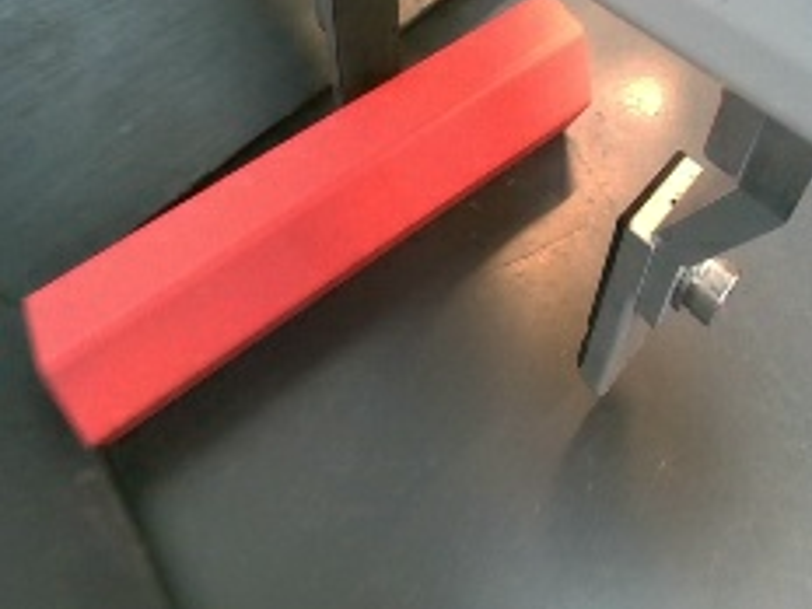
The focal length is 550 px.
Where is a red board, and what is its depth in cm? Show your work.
Pixel: (138, 323)
Edges: (49, 383), (579, 29)
Span in pixels = sqrt((579 - 49)**2 + (383 - 29)**2) = 637 px
Real span ~ 14.7 cm
Distance = focal length * real span / span in pixels = 550 * 14.7 / 637 = 12.7 cm
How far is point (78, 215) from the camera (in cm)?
14.7
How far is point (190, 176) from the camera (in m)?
0.159
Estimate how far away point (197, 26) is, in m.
0.158
